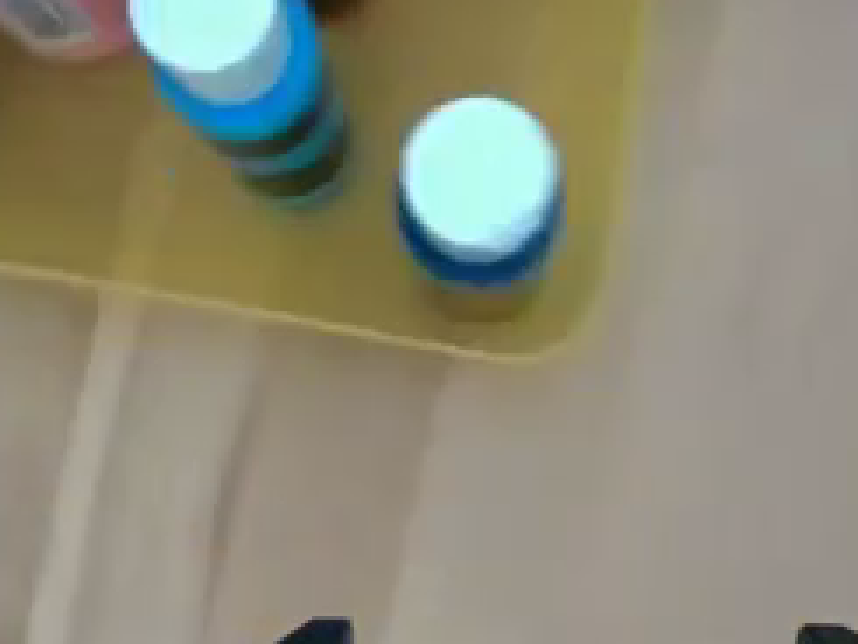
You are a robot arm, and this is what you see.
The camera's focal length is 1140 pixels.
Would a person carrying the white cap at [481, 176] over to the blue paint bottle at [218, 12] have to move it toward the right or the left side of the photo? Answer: left
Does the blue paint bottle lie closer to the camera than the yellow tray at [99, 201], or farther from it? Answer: closer
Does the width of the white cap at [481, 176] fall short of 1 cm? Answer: no
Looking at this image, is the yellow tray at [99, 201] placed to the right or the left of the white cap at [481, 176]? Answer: left
